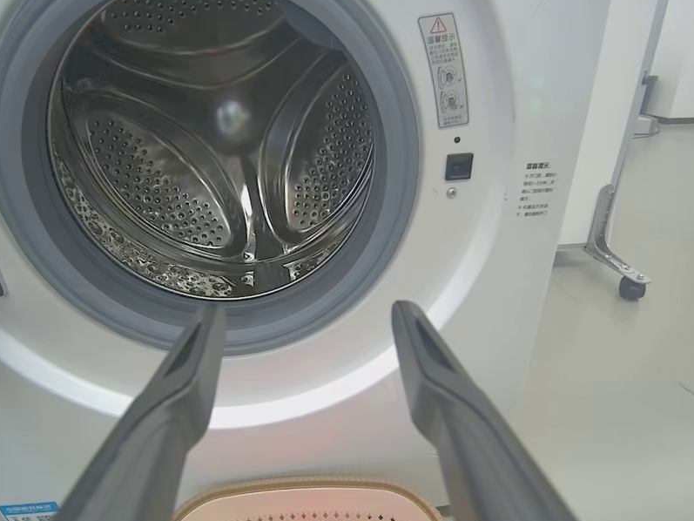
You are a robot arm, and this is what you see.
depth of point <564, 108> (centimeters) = 34.6
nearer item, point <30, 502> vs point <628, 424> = point <30, 502>
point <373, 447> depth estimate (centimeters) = 50.2
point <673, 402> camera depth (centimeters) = 93.2
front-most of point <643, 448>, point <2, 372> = point <2, 372>
